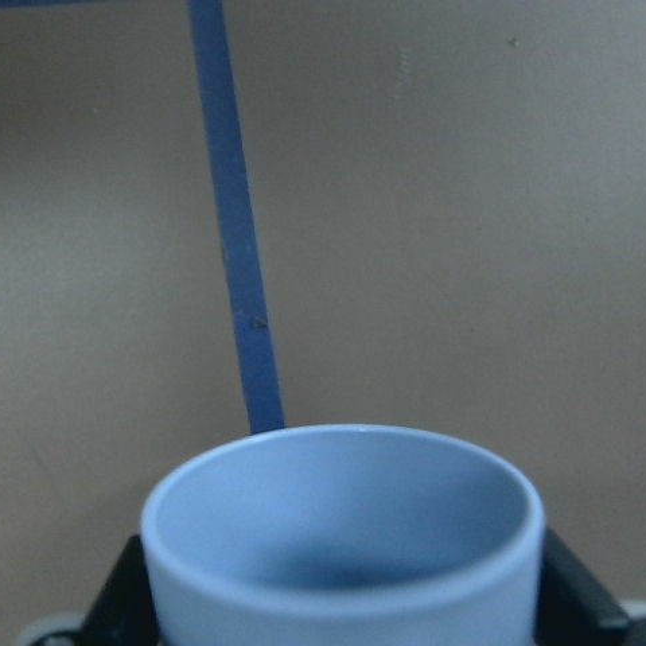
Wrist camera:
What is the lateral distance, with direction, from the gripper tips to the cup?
2 millimetres to the right
